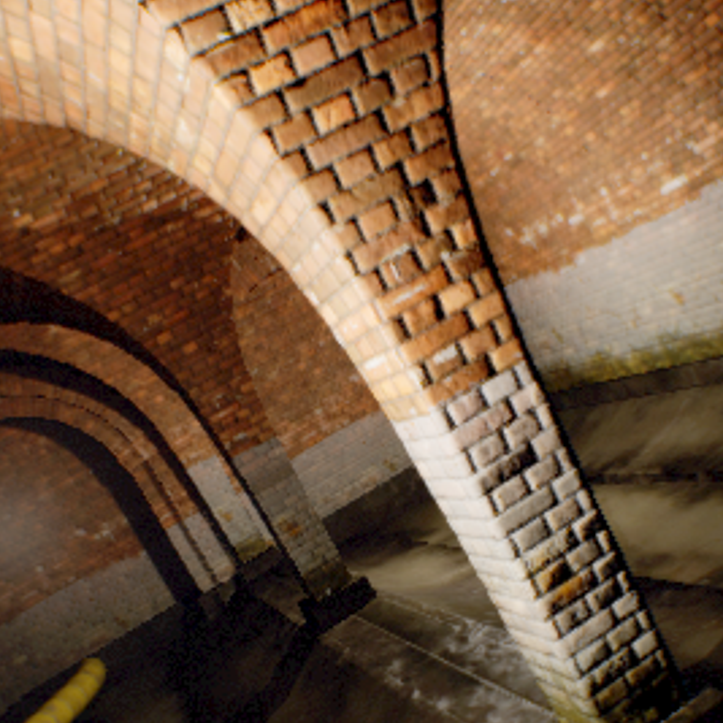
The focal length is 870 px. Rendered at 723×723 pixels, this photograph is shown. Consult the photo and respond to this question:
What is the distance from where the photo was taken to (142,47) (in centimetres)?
299

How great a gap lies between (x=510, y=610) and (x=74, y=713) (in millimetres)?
8803

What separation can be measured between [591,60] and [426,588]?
16.8 feet

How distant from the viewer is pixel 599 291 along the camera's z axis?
1077 centimetres

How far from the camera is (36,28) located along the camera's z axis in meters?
3.20

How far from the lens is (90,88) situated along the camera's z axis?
3.46m

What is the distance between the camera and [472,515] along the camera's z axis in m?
3.36

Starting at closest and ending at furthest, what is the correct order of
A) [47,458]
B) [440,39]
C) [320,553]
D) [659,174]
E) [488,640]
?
1. [440,39]
2. [488,640]
3. [320,553]
4. [659,174]
5. [47,458]

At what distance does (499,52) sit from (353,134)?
639cm

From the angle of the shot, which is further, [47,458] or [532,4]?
[47,458]

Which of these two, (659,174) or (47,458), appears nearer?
(659,174)

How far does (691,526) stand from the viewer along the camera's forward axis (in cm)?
716

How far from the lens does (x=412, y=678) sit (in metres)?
5.66

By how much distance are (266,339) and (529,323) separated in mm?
3935

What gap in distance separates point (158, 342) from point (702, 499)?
16.4ft

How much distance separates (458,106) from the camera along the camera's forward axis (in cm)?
1015

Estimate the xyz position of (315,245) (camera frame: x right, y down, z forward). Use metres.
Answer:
(-0.17, -0.38, 3.25)

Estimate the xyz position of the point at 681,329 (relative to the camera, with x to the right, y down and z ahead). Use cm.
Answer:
(348, -26, 980)

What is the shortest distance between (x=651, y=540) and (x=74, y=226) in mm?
5342

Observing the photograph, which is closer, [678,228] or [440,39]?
[440,39]

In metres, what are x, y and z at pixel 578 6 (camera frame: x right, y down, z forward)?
(1.83, -2.90, 8.17)

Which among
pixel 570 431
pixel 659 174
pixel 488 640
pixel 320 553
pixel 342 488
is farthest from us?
pixel 342 488

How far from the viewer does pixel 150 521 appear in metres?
12.9
